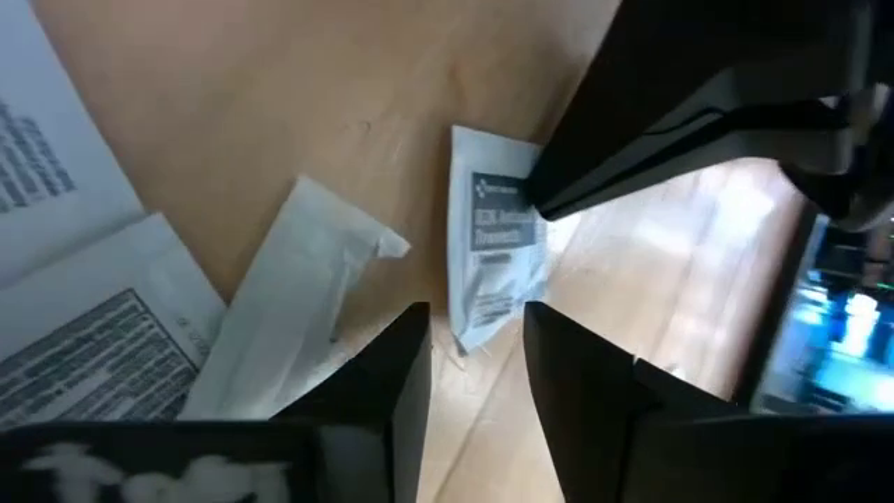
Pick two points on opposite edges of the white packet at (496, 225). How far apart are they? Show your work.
Real span ≈ 5.6 cm
Endpoints: (496, 136), (496, 331)
Span in pixels = 331 - 136 = 195 px
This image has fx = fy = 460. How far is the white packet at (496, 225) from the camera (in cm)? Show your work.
Depth = focal length · real span / span in pixels = 460 · 5.6 / 195 = 13.2 cm
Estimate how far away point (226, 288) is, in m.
0.08
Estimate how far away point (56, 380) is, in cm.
6.6
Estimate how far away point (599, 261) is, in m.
0.18
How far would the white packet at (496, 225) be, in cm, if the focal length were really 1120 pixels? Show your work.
Depth = focal length · real span / span in pixels = 1120 · 5.6 / 195 = 32.2 cm
